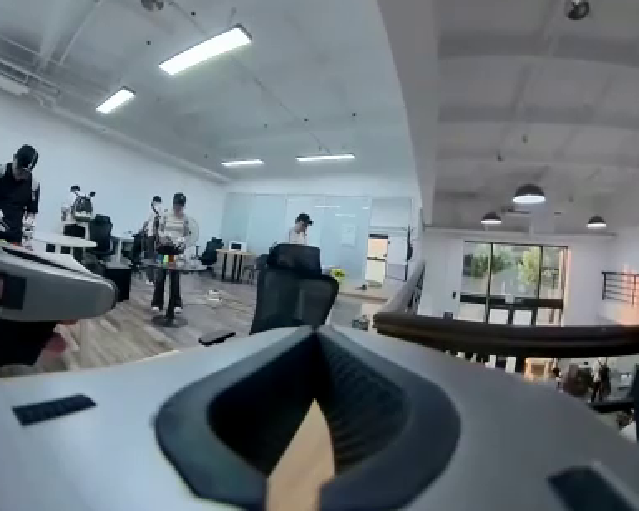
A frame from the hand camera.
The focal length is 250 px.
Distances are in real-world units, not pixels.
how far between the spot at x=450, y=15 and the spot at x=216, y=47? 2.46 meters
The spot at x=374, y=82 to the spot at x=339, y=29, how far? 1.10 meters
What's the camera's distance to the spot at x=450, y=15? 1.69 meters
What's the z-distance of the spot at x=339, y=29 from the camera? 2.14 meters
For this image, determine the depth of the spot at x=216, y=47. 1.65 meters
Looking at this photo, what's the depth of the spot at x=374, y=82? 3.07 meters
